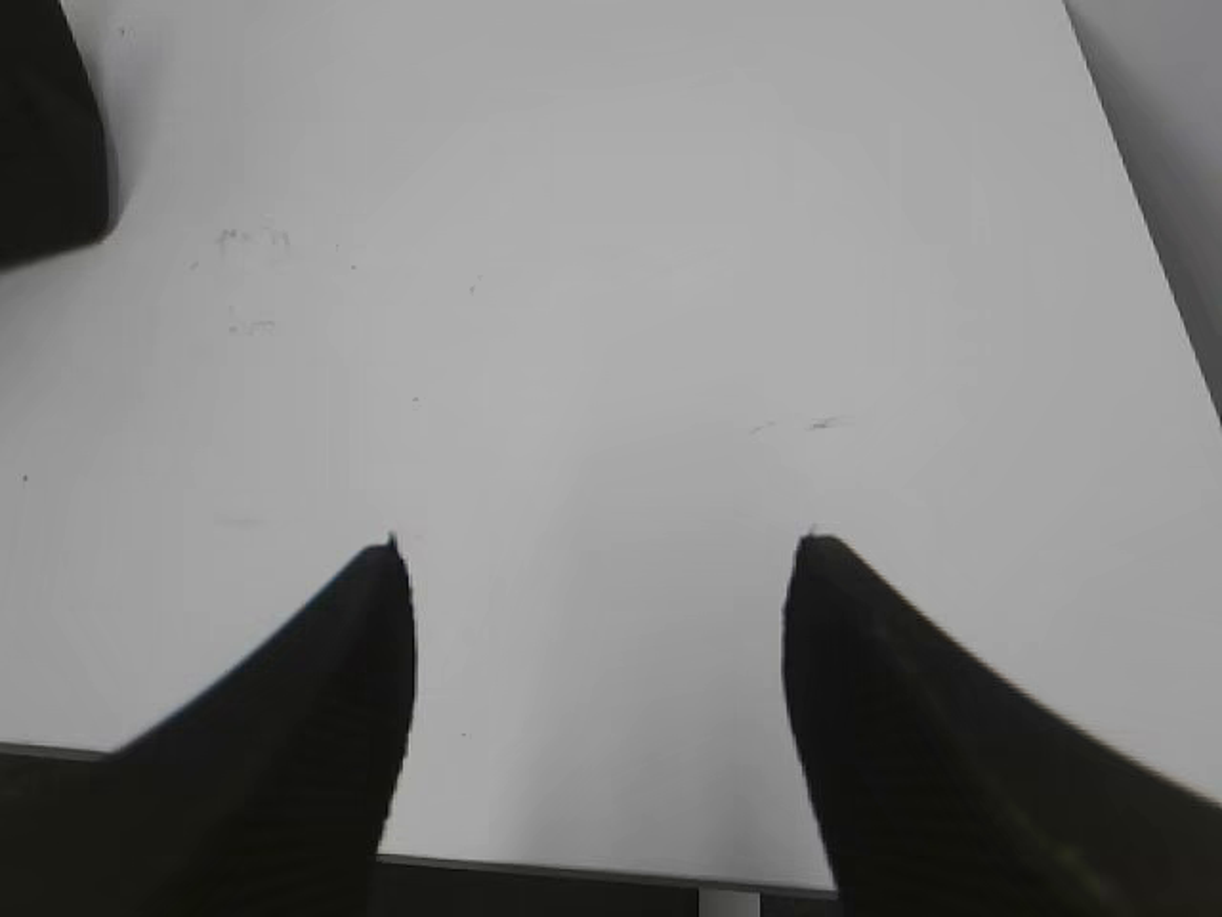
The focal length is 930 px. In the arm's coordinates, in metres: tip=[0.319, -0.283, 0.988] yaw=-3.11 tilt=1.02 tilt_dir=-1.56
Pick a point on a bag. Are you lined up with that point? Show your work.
Bag: at (50, 134)
Spot straight below the gripper: (576, 881)
Offset right in the image: about -0.220 m
Offset up in the image: about 0.280 m
Image right, in the arm's axes = (cos(yaw), sin(yaw)) = (cos(-3.11), sin(-3.11)) = (-1.000, -0.032)
Image up, in the arm's axes = (-sin(yaw), cos(yaw)) = (0.032, -1.000)
Move = offset right * image right + offset up * image up = -0.220 * (-1.000, -0.032) + 0.280 * (0.032, -1.000) = (0.229, -0.273) m
Goal = tip + move = (0.319, -0.283) + (0.229, -0.273) = (0.548, -0.556) m
Length of the move = sqrt(0.229^2 + (-0.273)^2) = 0.356 m
Lined up (within 0.02 m)? 0.356 >= 0.02, so no
